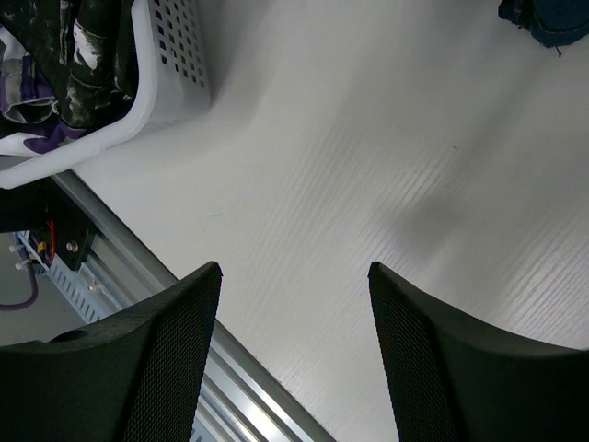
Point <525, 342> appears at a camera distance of 2.8 in.
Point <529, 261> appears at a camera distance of 8.9 in.
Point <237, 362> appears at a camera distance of 13.6 in.
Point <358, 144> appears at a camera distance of 10.7 in.
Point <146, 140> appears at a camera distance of 14.7 in.
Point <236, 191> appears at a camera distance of 12.9 in.
